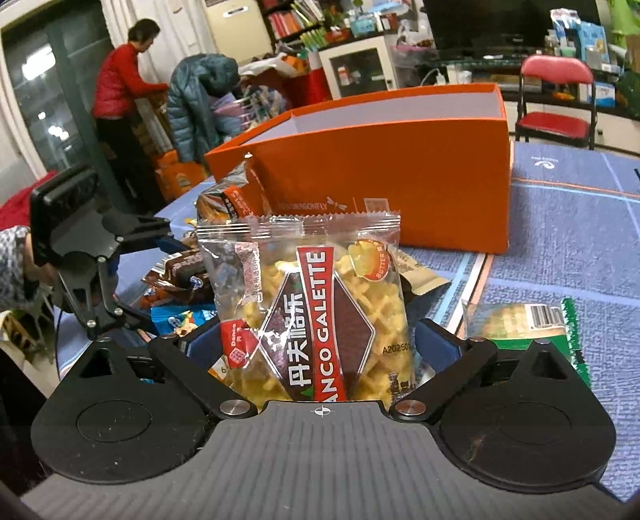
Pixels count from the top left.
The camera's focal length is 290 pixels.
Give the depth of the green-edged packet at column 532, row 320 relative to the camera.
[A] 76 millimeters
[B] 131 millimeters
B
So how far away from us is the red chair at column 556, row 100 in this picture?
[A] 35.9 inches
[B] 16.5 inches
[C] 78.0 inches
A
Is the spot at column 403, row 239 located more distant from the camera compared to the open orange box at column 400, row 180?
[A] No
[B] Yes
B
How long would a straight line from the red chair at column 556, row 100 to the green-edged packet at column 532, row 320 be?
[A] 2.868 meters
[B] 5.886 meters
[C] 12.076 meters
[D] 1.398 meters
D
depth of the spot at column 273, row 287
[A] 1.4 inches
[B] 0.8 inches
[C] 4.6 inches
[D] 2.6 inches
C
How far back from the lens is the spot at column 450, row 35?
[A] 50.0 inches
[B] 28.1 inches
A
